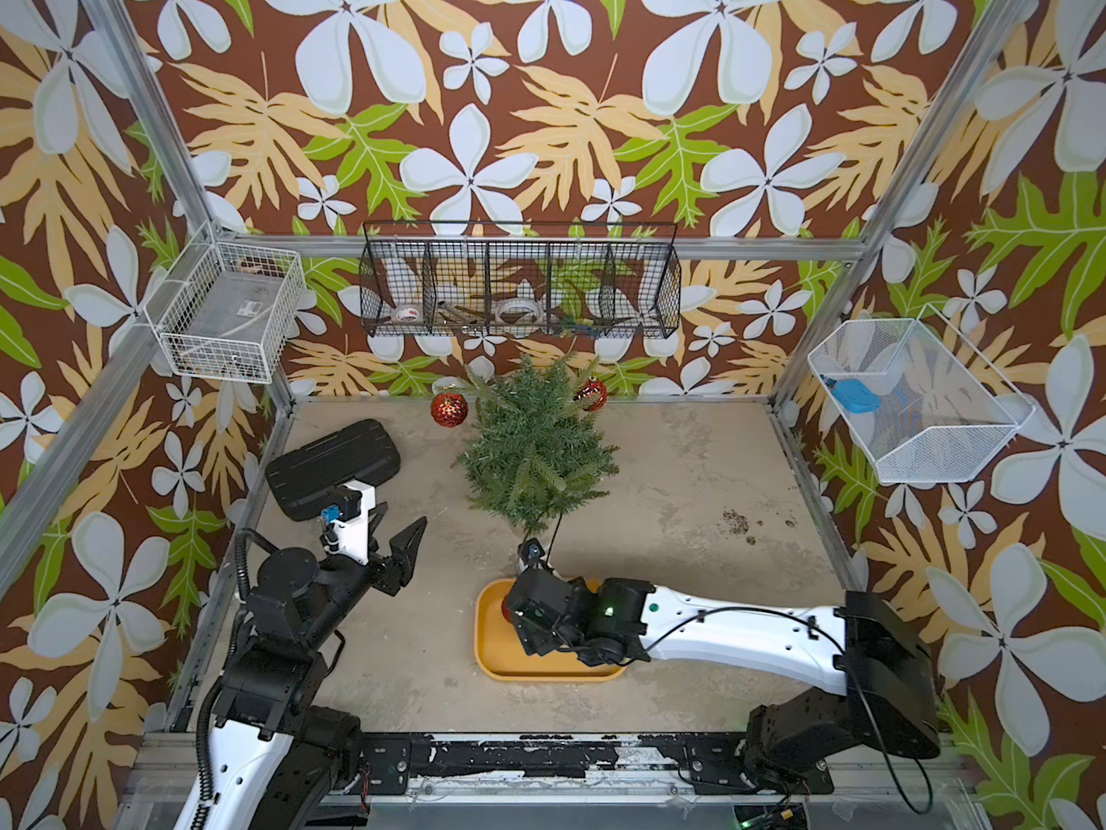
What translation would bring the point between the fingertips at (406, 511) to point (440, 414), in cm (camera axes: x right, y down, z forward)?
3.7, -13.5, 7.1
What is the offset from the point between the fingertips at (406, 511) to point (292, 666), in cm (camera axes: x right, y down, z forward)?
-7.9, 13.3, -17.6
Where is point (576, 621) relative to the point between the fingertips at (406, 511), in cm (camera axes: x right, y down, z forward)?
21.4, 11.5, -9.6
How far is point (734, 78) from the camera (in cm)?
75.7
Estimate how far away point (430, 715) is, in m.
0.809
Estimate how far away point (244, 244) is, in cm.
92.2
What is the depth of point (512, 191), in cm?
88.5
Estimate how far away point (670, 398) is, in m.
1.272
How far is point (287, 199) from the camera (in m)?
0.900
